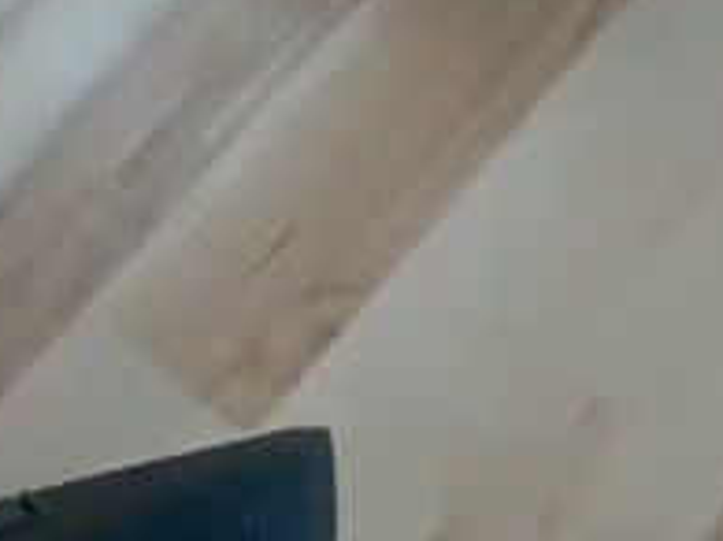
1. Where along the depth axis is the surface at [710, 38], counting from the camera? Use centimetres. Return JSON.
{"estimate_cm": 26.8}
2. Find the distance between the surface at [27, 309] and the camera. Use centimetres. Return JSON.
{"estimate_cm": 26.5}
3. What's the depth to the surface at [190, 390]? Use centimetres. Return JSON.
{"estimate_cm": 26.5}
